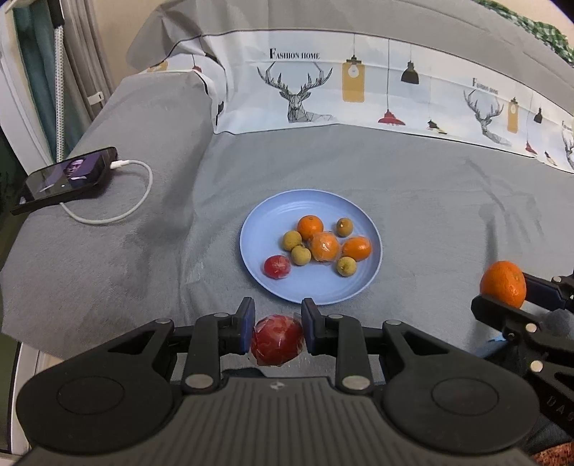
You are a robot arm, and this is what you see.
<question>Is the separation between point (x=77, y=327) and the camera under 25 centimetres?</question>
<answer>yes</answer>
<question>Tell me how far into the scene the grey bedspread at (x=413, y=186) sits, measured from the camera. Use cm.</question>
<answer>47.0 centimetres</answer>
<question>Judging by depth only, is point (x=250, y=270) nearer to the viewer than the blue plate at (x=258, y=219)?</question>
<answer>yes</answer>
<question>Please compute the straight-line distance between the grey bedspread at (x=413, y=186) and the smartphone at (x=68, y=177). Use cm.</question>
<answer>55.8 centimetres</answer>
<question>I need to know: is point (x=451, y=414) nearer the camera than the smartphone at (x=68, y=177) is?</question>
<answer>yes</answer>
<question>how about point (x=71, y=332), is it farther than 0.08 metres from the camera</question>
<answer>yes</answer>
